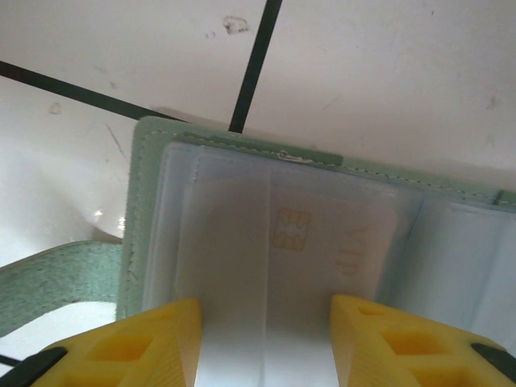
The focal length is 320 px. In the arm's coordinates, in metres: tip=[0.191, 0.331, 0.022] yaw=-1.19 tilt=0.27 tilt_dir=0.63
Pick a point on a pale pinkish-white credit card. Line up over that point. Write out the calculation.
Pale pinkish-white credit card: at (266, 242)
Going straight down, the gripper lands at: (265, 305)
Offset right in the picture ≈ 0.001 m
Offset up in the picture ≈ 0.020 m
Picture right, in the arm's axes = (cos(yaw), sin(yaw)) = (cos(-1.19), sin(-1.19)) = (0.372, -0.928)
Picture up, in the arm's axes = (-sin(yaw), cos(yaw)) = (0.928, 0.372)
Move = offset right · picture right + offset up · picture up = 0.001 · (0.372, -0.928) + 0.020 · (0.928, 0.372) = (0.019, 0.007) m
Goal = tip + move = (0.191, 0.331) + (0.019, 0.007) = (0.210, 0.338) m
Distance to move = √(0.019² + 0.007²) = 0.02025 m
Lined up before moving (within 0.02 m)? 0.02025 ≥ 0.02, so no
